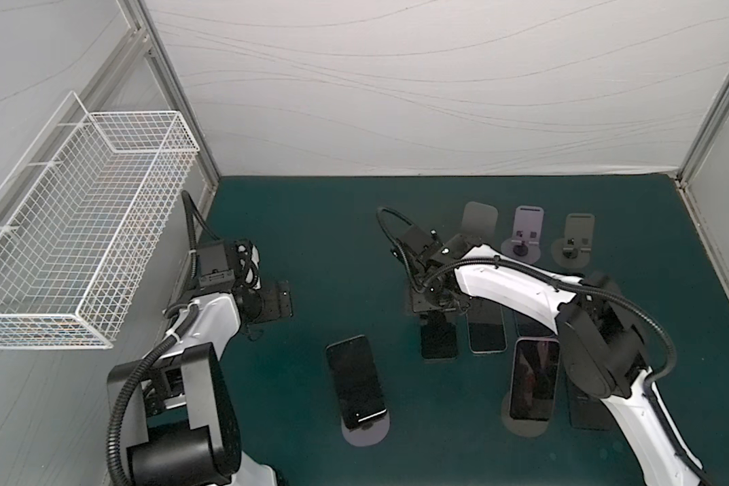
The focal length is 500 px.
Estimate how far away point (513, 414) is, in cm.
80.7
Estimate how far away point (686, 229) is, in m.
1.164
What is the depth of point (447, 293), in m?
0.730
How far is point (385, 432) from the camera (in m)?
0.848
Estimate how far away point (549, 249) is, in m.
1.106
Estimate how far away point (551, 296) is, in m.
0.606
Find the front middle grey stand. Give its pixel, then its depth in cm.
(520, 427), 85.5 cm
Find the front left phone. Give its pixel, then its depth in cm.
(361, 394), 79.8 cm
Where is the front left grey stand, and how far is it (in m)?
(377, 431), 0.849 m
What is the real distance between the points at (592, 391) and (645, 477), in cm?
18.2
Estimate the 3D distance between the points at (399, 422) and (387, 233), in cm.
33.3
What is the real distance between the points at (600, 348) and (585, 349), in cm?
2.2
